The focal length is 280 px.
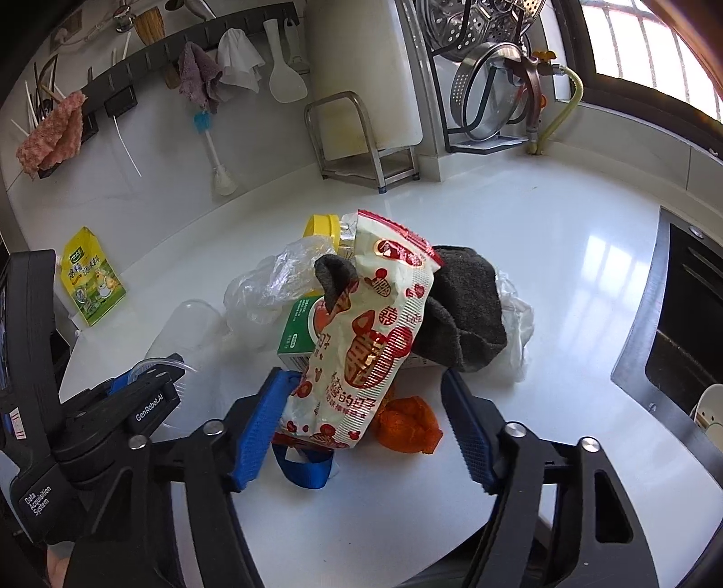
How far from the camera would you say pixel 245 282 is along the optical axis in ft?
0.63

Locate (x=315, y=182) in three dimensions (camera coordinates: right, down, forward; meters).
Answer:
(-0.100, -0.264, 0.538)

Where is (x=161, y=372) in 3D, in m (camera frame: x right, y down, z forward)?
(-0.101, 0.032, 0.110)

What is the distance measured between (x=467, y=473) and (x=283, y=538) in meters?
0.10

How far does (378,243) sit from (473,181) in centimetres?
35.7

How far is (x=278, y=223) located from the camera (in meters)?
0.41

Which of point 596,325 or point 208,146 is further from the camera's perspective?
point 208,146

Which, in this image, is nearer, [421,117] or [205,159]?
[421,117]

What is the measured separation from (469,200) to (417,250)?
266 mm

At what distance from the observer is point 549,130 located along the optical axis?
0.39m

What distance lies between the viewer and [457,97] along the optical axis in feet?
0.93

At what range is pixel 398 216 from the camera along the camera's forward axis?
32.6 centimetres

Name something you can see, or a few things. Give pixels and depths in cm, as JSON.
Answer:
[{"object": "snack bag", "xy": [366, 343], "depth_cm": 10.0}]

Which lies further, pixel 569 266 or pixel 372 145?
pixel 372 145

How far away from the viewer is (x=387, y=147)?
0.34m

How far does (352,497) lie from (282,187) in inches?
21.64

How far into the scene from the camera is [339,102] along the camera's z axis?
13.59 inches

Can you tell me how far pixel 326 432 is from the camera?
0.10 m
